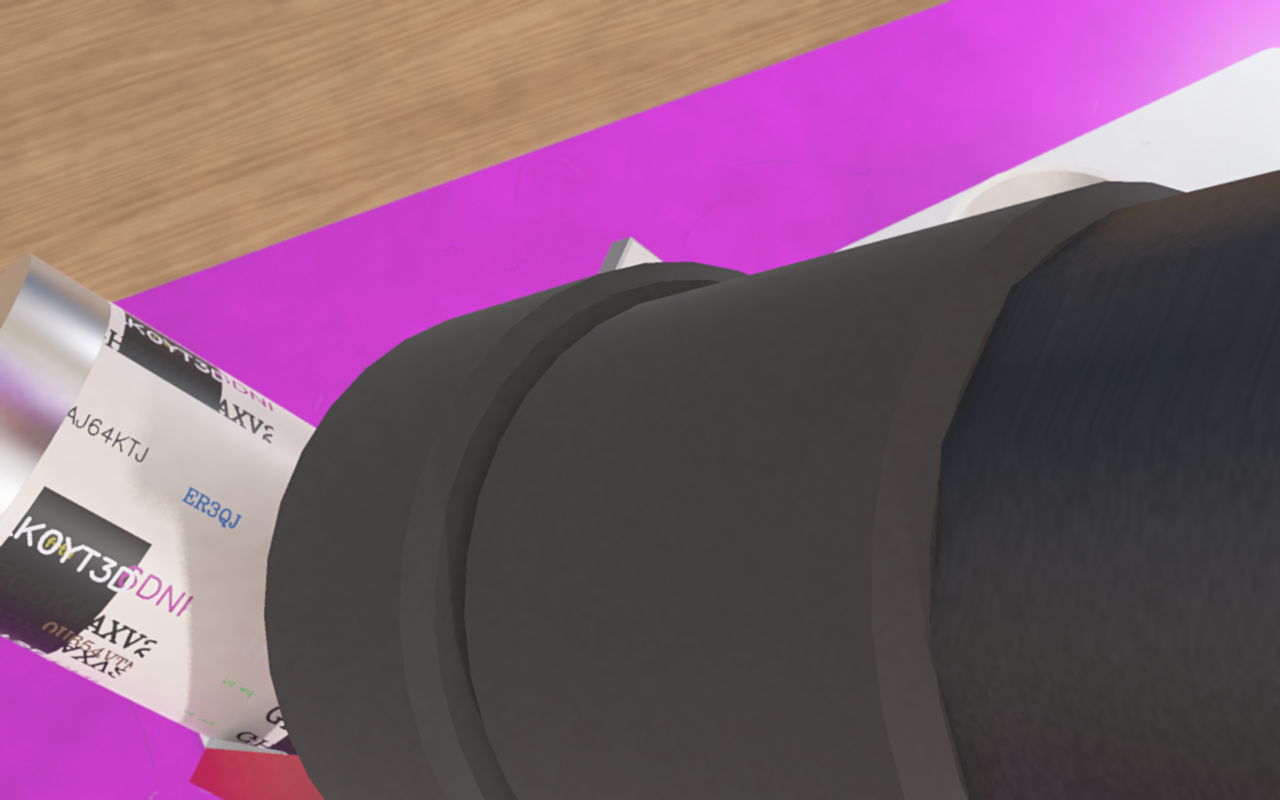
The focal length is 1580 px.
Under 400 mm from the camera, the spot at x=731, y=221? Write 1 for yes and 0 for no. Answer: 0
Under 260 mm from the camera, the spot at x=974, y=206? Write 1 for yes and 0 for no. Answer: 0
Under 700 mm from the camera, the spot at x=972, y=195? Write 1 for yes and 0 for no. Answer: 1
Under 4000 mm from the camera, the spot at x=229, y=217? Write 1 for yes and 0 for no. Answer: 1
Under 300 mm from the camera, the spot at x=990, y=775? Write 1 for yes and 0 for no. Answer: 1
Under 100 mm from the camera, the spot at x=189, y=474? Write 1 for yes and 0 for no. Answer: 0
